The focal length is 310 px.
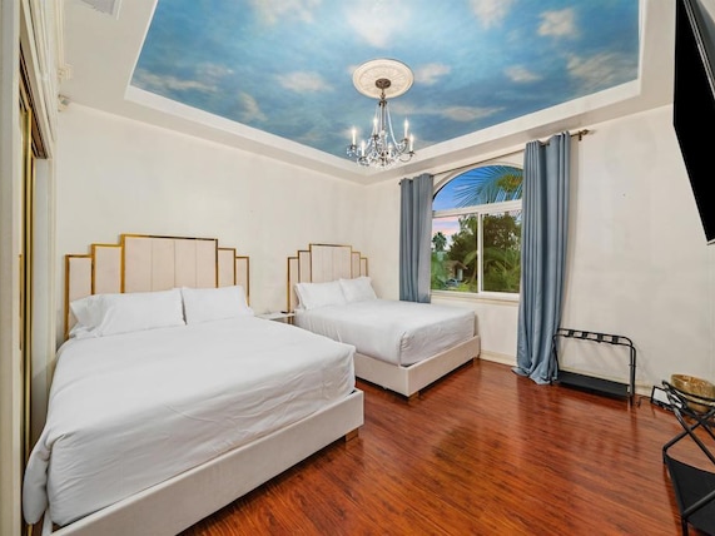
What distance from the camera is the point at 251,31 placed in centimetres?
210

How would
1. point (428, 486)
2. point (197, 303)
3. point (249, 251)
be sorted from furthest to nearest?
point (249, 251), point (197, 303), point (428, 486)

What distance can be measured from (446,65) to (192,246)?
116 inches

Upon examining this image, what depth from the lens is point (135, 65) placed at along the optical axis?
2404 millimetres

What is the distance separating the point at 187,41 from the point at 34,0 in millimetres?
1313

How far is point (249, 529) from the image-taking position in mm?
1466

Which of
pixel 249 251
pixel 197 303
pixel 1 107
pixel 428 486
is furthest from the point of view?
pixel 249 251

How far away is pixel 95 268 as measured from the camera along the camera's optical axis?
2833 mm

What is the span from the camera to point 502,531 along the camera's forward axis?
1.39 m

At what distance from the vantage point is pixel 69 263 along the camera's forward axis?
2727 millimetres

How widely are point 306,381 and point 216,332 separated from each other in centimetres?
106

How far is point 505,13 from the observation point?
1869 millimetres

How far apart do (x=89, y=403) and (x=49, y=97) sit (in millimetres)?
1606

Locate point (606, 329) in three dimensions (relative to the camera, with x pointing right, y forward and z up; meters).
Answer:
(2.40, 2.83, -0.60)

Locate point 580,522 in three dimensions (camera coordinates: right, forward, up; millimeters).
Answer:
(1070, 1413, -1218)

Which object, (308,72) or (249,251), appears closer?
(308,72)

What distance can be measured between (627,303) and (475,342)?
5.03 ft

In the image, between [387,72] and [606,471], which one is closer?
[606,471]

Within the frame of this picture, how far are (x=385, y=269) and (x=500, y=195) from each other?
200cm

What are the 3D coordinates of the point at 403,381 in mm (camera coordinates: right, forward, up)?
(415, 2667, -988)

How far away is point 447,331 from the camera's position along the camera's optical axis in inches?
125

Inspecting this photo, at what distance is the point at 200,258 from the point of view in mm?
3417
